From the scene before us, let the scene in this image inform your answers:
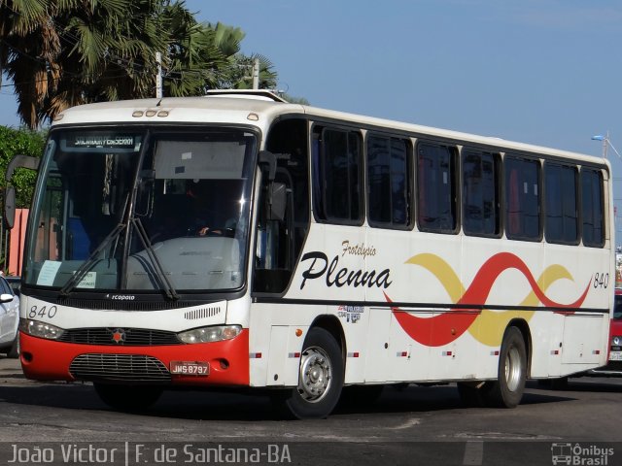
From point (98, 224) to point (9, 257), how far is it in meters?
27.0

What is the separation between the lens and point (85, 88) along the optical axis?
102 ft

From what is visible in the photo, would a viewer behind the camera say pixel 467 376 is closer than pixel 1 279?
Yes

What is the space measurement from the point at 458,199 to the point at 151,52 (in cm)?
1559

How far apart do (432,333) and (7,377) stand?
7361 millimetres

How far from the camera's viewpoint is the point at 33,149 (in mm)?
44344

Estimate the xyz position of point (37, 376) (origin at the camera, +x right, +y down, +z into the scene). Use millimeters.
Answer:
(-2670, 1399, 14211)

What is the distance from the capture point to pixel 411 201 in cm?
1641

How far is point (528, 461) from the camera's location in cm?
1176

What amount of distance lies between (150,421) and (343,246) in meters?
2.90

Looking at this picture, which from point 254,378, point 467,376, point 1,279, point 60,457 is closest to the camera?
point 60,457

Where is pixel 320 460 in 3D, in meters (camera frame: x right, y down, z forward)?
(0.07, 1.71, 10.91)

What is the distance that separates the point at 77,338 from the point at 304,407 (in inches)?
93.3

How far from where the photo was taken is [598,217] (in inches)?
811

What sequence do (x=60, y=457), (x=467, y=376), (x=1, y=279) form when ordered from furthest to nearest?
1. (x=1, y=279)
2. (x=467, y=376)
3. (x=60, y=457)

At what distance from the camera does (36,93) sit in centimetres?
2958

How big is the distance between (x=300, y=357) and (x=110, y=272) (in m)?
2.09

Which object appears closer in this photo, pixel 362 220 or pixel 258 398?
pixel 362 220

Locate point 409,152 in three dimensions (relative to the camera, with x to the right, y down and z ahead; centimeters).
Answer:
(112, -91, 1652)

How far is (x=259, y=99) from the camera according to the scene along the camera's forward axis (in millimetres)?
15008

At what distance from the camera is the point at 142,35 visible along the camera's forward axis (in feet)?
103

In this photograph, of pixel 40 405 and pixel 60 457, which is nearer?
pixel 60 457

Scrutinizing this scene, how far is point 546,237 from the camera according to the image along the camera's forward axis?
63.2 feet
